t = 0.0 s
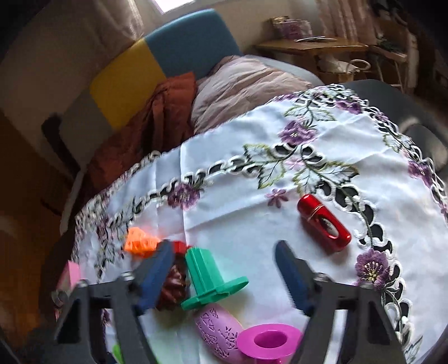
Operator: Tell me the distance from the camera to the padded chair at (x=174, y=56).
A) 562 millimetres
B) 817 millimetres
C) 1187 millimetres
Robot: A)
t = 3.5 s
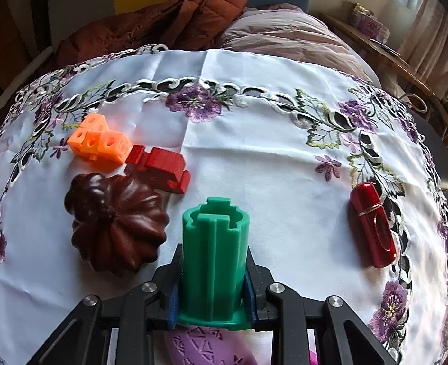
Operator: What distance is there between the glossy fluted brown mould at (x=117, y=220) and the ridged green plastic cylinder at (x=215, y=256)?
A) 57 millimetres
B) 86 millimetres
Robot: A)
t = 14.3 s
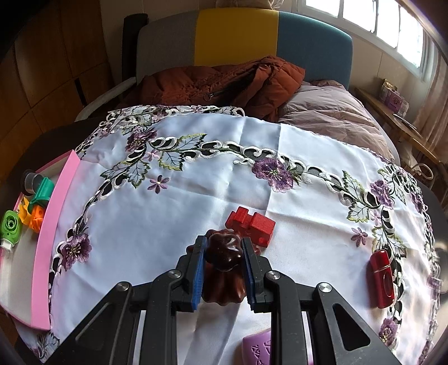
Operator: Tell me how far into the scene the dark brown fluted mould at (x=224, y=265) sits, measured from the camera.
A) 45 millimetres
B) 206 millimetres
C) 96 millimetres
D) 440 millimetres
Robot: C)
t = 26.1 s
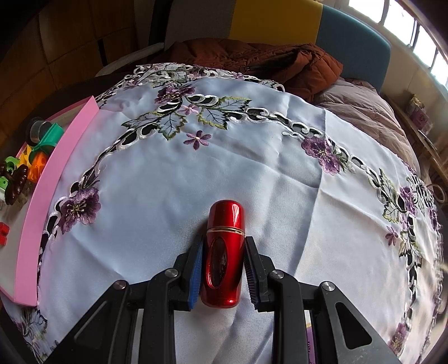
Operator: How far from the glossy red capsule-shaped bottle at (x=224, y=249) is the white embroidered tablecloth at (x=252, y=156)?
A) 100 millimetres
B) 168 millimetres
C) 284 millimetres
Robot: A)
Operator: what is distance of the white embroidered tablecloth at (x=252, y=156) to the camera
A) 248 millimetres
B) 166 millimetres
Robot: B)
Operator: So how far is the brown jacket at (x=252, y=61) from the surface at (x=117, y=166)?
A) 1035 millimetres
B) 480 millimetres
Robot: B)
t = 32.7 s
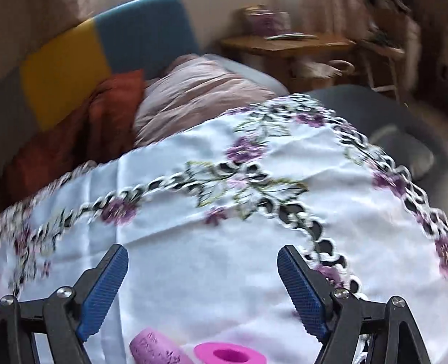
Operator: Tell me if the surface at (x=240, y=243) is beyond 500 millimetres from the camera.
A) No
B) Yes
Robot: A)
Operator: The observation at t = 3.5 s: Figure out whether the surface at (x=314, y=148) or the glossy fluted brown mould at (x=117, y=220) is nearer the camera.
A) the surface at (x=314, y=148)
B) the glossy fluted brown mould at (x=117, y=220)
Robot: B)
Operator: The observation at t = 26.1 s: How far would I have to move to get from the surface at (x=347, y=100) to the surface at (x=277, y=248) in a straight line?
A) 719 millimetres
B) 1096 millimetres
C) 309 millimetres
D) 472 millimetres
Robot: D)
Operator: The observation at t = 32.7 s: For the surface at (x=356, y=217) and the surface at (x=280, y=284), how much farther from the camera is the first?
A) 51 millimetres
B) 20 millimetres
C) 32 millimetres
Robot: C)
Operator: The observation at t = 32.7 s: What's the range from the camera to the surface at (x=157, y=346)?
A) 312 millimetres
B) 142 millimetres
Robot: B)
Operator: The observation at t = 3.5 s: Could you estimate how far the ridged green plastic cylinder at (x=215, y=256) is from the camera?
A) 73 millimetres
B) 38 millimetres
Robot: A)
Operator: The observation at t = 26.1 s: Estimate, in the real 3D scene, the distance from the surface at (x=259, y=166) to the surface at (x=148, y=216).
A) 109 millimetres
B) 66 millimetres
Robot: A)
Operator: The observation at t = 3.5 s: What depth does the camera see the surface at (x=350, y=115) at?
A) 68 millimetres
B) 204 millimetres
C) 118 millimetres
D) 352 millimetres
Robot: B)
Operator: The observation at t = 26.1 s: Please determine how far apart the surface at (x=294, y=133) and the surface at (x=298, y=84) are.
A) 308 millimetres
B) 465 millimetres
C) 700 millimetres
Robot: A)
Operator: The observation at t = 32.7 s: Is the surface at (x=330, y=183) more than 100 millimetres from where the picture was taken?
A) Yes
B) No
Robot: A)
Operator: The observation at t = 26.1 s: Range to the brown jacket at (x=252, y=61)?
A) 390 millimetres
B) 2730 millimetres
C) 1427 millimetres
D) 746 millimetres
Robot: A)
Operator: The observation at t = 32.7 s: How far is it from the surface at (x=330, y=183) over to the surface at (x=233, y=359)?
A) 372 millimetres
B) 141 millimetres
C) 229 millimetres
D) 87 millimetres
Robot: C)
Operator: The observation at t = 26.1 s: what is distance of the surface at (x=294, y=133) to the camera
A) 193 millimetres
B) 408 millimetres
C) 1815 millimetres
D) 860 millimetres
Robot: A)
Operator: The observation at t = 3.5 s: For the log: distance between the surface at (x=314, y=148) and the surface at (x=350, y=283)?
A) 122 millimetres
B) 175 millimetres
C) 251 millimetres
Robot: A)
